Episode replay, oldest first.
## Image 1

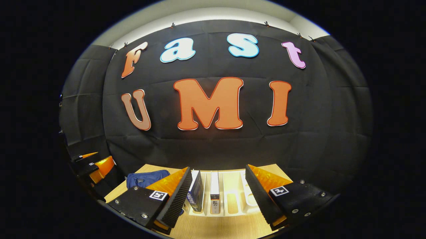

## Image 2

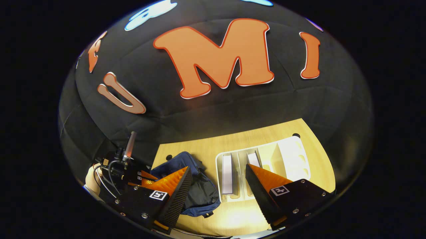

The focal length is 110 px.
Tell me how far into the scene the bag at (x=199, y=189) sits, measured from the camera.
roughly 0.376 m
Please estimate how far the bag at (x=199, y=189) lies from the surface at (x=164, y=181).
roughly 0.377 m
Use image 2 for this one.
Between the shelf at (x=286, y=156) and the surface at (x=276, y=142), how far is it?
roughly 0.079 m
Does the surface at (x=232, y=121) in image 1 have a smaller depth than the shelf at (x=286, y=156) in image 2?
no
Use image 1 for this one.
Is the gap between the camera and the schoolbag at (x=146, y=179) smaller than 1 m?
yes
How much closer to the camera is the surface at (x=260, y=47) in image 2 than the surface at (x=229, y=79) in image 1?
0.263 m
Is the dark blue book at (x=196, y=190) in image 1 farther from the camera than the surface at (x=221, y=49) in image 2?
yes
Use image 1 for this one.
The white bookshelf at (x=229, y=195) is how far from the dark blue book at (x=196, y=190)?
roughly 0.243 m
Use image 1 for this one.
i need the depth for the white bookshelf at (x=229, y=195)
roughly 0.438 m
